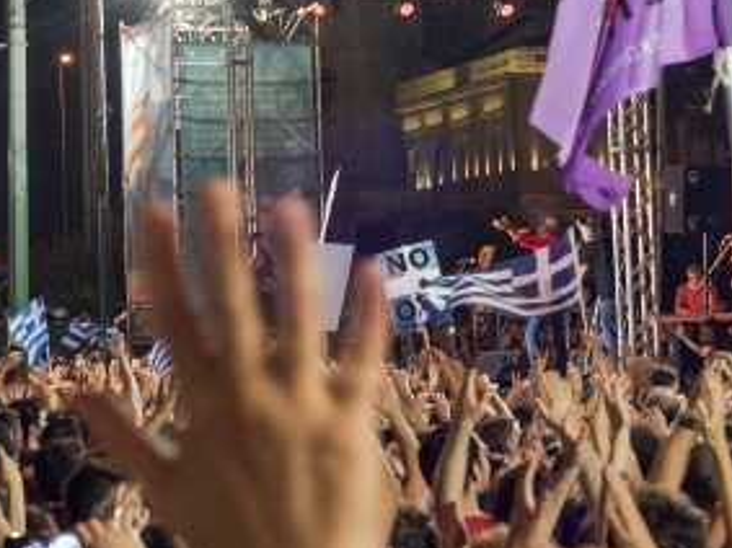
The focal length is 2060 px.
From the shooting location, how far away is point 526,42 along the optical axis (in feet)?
182

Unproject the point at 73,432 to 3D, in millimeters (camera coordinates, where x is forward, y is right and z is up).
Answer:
(10434, -1484, -808)

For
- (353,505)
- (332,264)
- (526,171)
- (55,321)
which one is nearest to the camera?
(353,505)

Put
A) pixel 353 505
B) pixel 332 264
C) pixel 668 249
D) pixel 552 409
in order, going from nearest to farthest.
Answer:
pixel 353 505 → pixel 552 409 → pixel 332 264 → pixel 668 249

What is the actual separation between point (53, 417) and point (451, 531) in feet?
18.0

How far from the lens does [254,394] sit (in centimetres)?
149

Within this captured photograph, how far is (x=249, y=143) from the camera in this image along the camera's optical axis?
3286 centimetres

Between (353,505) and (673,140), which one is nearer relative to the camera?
(353,505)

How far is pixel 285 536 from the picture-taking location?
58.9 inches

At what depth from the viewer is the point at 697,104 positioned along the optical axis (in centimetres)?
3585

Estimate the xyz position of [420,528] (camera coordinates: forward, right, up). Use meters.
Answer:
(6.54, 0.17, -0.81)

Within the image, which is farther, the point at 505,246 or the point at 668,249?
the point at 505,246

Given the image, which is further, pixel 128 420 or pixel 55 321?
pixel 55 321

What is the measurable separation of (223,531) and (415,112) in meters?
60.3

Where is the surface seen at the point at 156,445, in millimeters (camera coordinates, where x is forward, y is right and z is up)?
(1617, -165, -135)

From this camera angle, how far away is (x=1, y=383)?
18.7 metres

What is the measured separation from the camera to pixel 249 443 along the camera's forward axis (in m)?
1.50

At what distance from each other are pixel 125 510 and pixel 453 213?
51075 mm

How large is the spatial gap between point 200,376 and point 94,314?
4196cm

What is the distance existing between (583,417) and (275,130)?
82.9 ft

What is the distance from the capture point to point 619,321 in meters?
21.4

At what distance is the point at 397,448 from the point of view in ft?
29.5

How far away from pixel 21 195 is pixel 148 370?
9378 millimetres
